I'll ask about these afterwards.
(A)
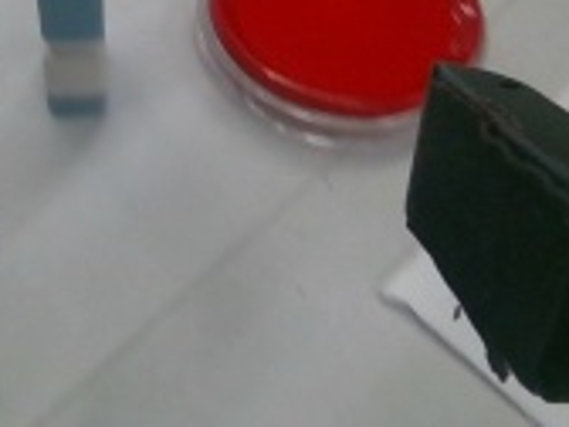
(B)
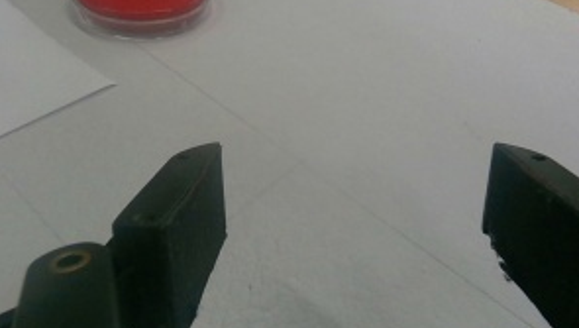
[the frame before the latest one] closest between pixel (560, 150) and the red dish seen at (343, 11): pixel (560, 150)
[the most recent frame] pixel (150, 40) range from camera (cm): 24.5
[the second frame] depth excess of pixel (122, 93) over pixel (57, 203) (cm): 4.5
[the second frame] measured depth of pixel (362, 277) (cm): 15.8
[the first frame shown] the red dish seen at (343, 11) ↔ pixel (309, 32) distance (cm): 1.3
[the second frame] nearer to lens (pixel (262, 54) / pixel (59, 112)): pixel (59, 112)
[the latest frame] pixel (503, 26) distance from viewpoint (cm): 30.2
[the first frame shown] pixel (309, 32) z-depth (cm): 20.2
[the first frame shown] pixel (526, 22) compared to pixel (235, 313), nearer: pixel (235, 313)
